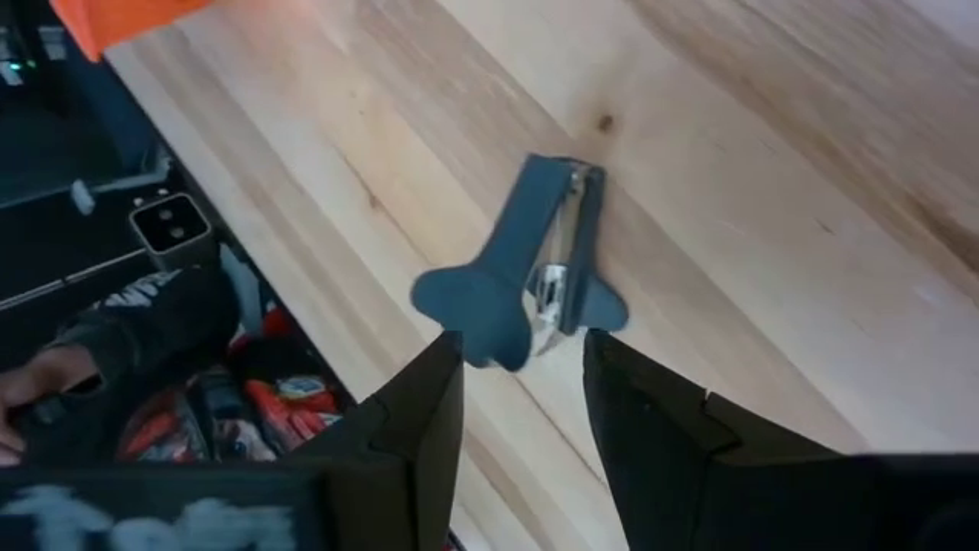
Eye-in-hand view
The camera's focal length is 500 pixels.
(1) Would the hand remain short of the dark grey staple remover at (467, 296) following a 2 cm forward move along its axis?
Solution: Nope.
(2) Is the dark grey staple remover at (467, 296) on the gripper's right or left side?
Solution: In the photo, the dark grey staple remover at (467, 296) is found to the left of the gripper.
